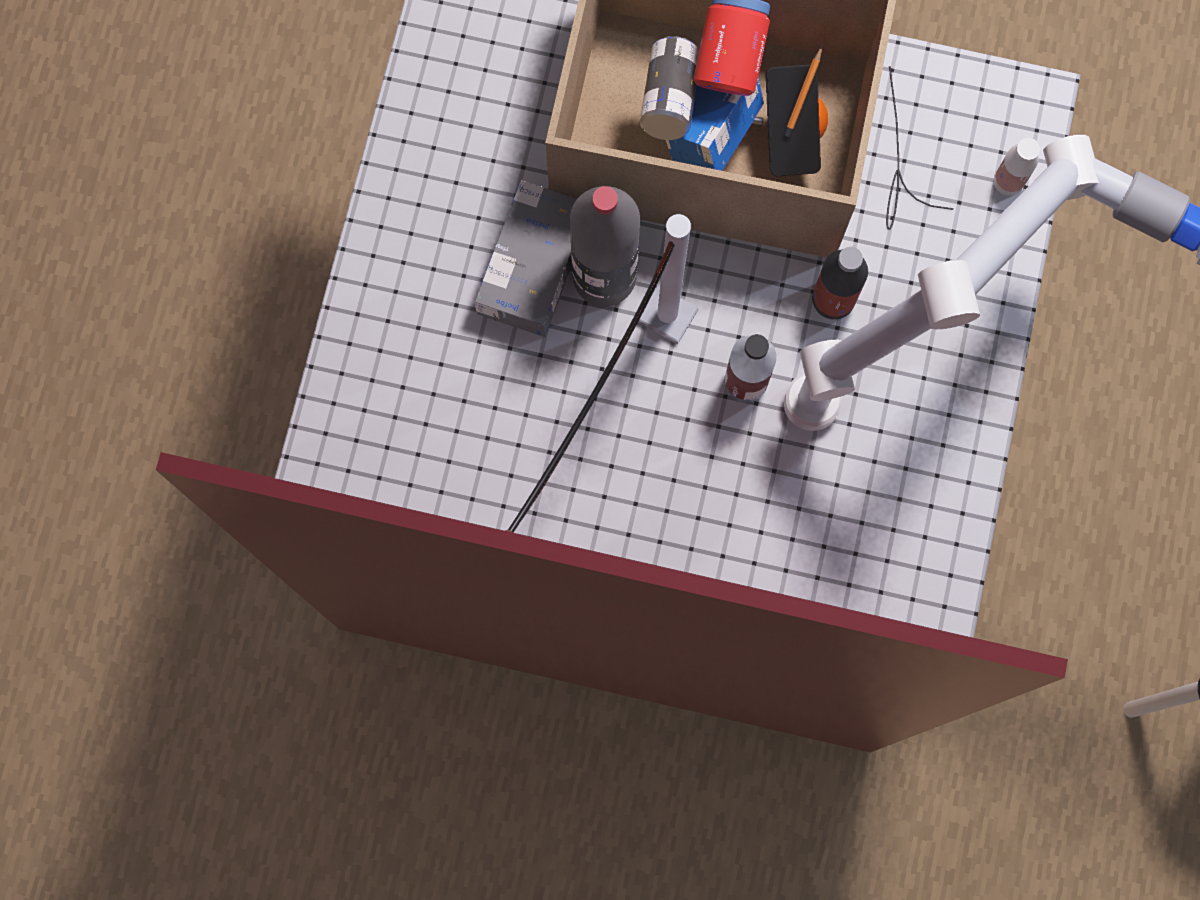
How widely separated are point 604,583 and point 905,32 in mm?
1936

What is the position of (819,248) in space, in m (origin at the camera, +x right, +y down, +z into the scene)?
(0.298, -0.273, 2.569)

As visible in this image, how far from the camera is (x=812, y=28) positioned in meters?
2.586

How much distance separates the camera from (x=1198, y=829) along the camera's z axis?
332.2 cm

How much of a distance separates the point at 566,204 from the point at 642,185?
126mm

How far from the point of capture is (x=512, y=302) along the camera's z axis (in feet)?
8.277

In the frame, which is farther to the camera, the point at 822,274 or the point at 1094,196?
the point at 822,274

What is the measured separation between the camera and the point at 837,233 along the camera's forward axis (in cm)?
249.7

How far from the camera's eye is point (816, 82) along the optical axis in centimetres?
253.4

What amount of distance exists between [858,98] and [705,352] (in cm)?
42.5

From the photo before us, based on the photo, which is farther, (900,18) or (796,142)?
(900,18)

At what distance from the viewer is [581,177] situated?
249.6cm

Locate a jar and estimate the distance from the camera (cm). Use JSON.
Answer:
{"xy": [732, 46], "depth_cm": 240.3}

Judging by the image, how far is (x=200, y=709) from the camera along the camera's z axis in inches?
132.51

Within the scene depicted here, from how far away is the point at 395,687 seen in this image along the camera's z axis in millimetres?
3374

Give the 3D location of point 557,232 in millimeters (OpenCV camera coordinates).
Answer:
(-57, -292, 2543)

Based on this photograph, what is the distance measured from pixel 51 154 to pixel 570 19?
1.352 m

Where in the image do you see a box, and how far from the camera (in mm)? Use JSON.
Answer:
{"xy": [529, 261], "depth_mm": 2535}
